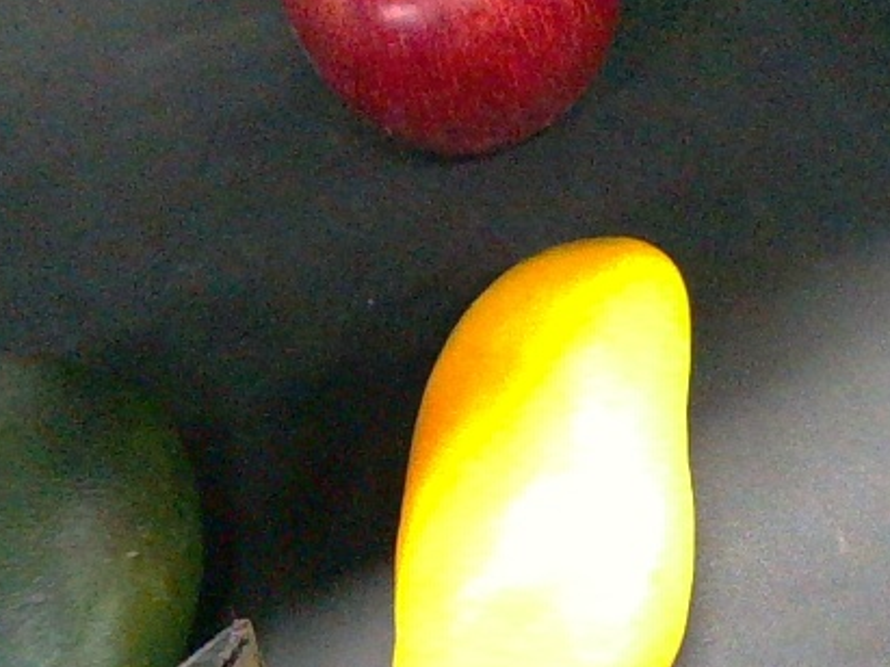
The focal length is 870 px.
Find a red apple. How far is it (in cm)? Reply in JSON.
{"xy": [453, 16], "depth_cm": 17.3}
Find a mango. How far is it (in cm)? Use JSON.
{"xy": [546, 525], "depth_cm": 15.6}
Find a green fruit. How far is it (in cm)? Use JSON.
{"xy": [50, 559], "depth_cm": 16.5}
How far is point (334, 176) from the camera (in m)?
0.237
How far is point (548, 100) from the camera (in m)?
0.192
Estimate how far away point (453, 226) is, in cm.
22.9
